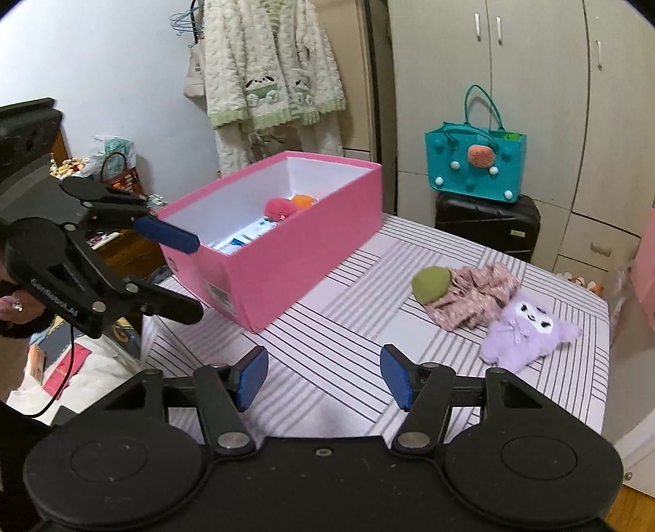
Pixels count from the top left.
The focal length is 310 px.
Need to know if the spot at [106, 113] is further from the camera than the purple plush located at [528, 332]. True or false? True
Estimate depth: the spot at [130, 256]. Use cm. 99.5 centimetres
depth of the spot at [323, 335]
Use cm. 31.8 centimetres
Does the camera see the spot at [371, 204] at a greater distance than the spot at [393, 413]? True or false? True
